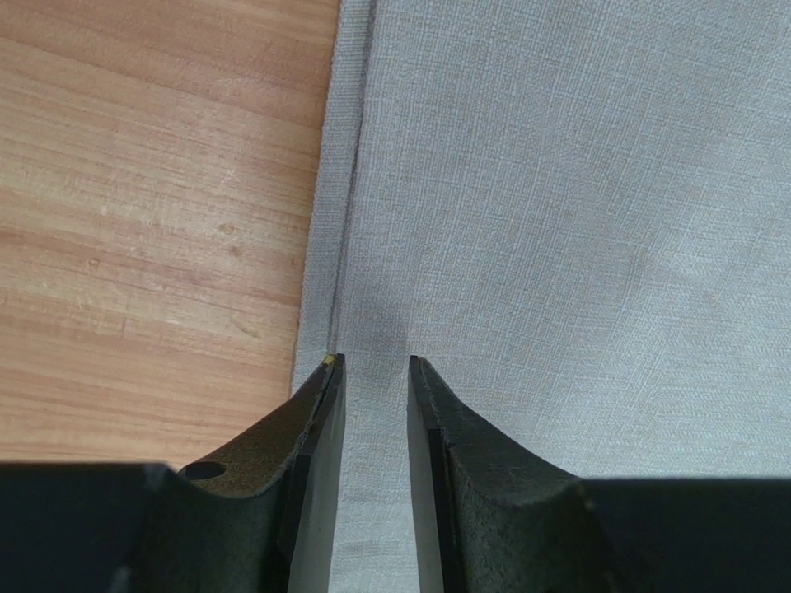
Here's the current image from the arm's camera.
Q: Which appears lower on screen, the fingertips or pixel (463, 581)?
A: Pixel (463, 581)
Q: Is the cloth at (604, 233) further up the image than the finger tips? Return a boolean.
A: True
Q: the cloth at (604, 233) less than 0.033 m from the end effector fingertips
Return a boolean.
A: False
